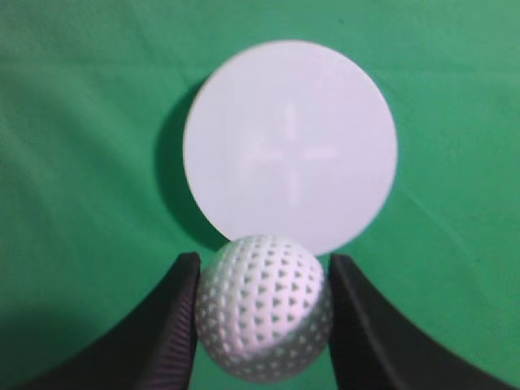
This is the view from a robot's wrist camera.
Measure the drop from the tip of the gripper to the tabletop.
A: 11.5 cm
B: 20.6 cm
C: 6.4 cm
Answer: A
